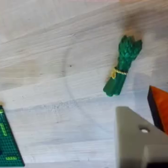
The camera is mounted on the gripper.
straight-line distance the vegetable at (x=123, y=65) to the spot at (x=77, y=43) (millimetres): 93
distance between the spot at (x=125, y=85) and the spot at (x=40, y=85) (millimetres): 172
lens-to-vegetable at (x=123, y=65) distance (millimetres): 252
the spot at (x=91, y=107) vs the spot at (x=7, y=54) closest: spot at (x=91, y=107)
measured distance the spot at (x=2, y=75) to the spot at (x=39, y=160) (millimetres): 210
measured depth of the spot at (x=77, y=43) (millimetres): 298
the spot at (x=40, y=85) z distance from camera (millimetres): 354
